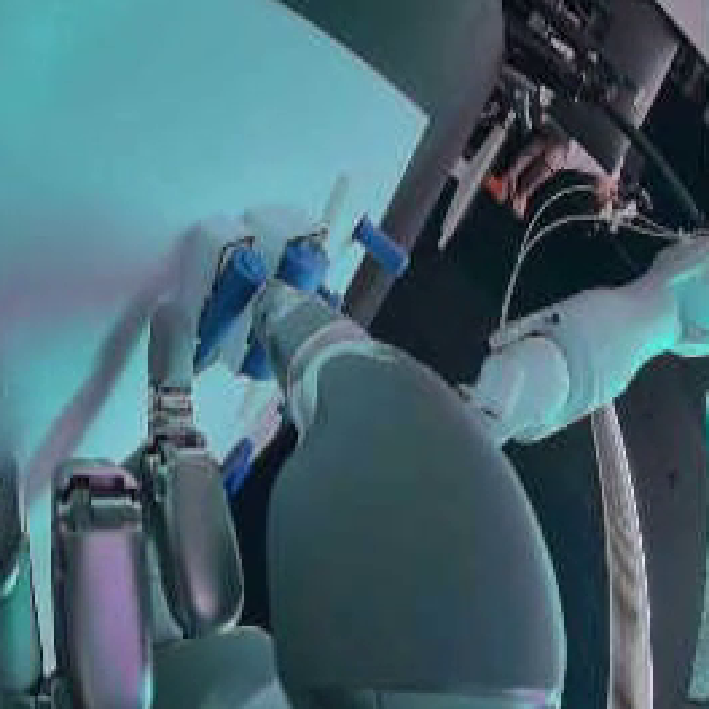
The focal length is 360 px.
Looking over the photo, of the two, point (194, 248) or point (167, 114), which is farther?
point (194, 248)

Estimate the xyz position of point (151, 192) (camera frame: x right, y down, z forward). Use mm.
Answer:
(-55, -40, 90)

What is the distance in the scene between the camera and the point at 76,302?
8.0cm

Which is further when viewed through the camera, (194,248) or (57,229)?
(194,248)

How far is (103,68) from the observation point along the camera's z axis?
0.059 m

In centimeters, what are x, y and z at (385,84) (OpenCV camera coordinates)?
(2.6, -12.8, 20.3)

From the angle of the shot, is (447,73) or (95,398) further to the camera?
(447,73)

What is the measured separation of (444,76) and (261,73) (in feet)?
0.872

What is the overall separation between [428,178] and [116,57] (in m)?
0.483

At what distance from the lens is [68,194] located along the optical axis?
0.211ft

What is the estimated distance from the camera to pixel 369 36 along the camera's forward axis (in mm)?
159

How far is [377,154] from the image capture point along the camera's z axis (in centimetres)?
24.9

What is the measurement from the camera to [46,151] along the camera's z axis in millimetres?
54

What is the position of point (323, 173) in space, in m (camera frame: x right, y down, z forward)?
(-0.013, -0.077, 0.188)

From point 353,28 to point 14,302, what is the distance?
0.516ft

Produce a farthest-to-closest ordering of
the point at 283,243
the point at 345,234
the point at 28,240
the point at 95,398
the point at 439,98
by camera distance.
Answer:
the point at 439,98 → the point at 345,234 → the point at 283,243 → the point at 95,398 → the point at 28,240

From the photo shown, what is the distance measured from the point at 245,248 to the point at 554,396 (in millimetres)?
397

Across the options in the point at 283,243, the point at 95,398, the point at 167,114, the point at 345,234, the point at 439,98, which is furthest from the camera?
the point at 439,98

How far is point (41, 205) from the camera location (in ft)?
0.192

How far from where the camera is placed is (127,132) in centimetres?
7.3

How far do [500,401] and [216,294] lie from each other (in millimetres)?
365

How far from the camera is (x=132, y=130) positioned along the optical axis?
7.4 centimetres
